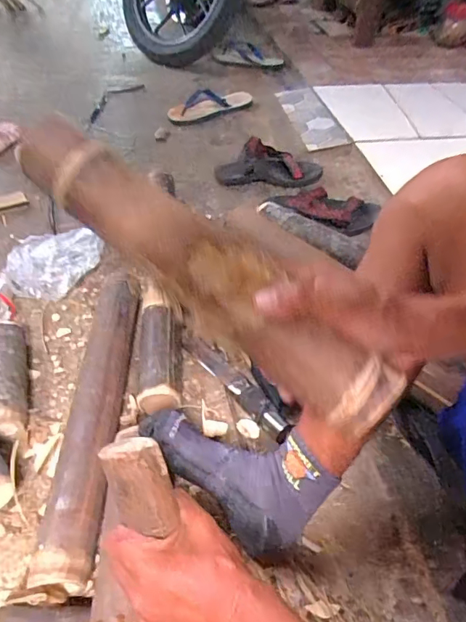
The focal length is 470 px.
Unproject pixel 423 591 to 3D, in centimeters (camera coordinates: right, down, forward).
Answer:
(21.7, 32.0, 55.0)

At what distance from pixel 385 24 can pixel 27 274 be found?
173.5cm

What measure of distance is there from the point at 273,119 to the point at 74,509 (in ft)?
3.844

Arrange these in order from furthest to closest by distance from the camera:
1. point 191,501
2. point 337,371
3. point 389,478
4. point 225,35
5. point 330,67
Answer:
point 225,35, point 330,67, point 389,478, point 191,501, point 337,371

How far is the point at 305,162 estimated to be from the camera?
1.187 meters

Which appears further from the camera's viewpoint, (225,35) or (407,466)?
(225,35)

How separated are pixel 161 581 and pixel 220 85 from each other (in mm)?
1616

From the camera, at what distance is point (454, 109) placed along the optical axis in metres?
1.633

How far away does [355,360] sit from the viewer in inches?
13.30

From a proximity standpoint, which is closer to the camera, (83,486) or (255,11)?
(83,486)

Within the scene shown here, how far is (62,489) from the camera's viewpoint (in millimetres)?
545

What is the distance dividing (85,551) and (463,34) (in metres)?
2.074

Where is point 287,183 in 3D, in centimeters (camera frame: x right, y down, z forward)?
(13.3, -30.8, 114.5)

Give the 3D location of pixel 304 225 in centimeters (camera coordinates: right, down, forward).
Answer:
(14.4, -17.3, 95.4)

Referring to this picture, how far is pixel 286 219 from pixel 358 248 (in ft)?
0.517

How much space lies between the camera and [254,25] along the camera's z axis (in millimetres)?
2282

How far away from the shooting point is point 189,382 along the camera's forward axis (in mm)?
734

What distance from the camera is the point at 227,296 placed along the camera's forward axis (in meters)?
0.342

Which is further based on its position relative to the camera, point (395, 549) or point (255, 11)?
point (255, 11)

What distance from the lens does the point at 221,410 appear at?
699 millimetres

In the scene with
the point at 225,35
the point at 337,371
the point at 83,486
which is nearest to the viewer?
the point at 337,371

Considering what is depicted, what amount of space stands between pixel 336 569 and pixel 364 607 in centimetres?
4.7

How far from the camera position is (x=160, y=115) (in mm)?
1577
